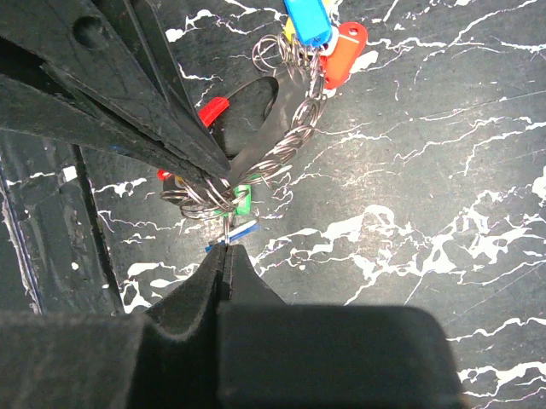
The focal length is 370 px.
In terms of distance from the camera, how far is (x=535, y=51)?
0.817 feet

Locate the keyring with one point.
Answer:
(293,128)

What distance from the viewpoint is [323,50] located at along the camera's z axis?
244 millimetres

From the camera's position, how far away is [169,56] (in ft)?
0.485

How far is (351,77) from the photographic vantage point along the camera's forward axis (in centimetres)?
25.6

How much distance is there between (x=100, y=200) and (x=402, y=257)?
22.8 cm

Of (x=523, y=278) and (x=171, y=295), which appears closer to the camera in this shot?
(x=171, y=295)

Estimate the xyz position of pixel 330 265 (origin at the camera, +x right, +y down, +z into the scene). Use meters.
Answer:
(0.041, 0.045, 0.273)

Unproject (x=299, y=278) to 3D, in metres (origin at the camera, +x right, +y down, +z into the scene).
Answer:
(0.019, 0.055, 0.276)

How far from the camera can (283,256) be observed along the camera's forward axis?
0.899ft

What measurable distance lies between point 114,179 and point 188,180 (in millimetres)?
152

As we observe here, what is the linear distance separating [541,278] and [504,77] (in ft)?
0.457

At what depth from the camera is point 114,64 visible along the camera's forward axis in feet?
0.329

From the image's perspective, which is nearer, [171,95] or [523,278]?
[171,95]

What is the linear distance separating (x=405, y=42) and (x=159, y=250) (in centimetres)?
22.7

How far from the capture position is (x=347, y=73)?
24.8 cm

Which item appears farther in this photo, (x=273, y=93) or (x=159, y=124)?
(x=273, y=93)

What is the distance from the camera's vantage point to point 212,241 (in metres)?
0.274
